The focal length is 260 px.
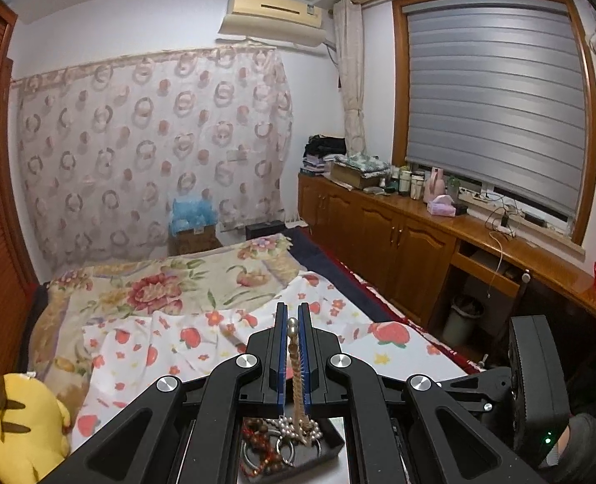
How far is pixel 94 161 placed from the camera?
135.3cm

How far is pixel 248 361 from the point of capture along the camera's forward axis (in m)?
0.08

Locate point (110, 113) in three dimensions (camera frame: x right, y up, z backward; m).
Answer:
(-1.326, 0.931, -1.292)

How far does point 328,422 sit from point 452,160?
1.78 metres

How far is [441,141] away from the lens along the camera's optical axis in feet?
4.98

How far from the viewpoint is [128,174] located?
5.062 feet

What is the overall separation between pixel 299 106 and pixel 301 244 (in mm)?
1338

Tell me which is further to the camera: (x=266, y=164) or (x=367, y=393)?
(x=266, y=164)

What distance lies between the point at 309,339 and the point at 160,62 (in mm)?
2094

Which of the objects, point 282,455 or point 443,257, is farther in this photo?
point 443,257

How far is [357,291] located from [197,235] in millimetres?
1228

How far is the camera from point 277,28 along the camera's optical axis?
4.871ft

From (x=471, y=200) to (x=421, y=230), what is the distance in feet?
1.54

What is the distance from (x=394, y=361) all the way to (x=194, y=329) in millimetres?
653

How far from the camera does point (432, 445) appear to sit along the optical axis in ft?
0.13

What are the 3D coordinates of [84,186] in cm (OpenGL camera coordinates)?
(-156.8, 42.0, -136.6)

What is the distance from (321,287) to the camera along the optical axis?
41.33 inches

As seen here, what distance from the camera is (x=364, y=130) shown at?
203.0cm

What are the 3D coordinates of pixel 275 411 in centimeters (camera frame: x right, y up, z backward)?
(-0.7, -5.2, -6.6)

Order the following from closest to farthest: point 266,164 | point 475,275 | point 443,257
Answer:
1. point 475,275
2. point 443,257
3. point 266,164

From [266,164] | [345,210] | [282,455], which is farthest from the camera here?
[266,164]

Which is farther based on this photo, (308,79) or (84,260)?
(308,79)

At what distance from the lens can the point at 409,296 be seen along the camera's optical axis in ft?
4.84
